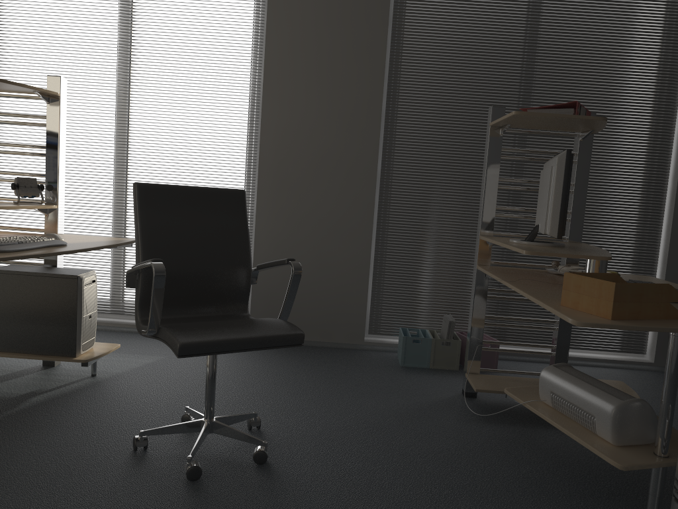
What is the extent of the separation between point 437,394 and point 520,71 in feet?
7.24

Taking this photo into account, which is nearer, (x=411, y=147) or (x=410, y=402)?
(x=410, y=402)

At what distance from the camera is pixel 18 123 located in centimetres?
312

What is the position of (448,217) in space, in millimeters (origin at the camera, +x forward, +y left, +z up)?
(4035, -753, 257)

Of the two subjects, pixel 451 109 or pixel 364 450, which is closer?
pixel 364 450

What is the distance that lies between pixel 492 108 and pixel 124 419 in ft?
7.68

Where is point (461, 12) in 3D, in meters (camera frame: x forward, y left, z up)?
(3.89, -0.81, 1.60)

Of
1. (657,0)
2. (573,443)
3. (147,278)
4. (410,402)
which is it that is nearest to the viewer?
(147,278)

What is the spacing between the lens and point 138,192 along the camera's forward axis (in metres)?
2.37

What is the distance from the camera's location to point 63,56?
395 centimetres

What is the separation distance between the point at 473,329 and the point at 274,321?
1.33 metres

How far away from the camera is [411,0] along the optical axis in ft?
12.7

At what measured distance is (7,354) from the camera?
117 inches

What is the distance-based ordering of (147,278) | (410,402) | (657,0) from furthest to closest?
1. (657,0)
2. (410,402)
3. (147,278)

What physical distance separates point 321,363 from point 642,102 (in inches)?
108

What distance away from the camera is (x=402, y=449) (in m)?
2.50

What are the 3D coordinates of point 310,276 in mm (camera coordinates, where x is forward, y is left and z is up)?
(4020, 193, -147)

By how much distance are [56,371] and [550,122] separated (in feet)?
9.30

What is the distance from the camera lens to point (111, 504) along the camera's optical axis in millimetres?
1922

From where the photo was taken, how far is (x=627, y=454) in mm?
1916

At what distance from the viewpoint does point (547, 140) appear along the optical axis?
13.0 ft

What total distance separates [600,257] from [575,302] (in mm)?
421

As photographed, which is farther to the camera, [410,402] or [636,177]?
[636,177]
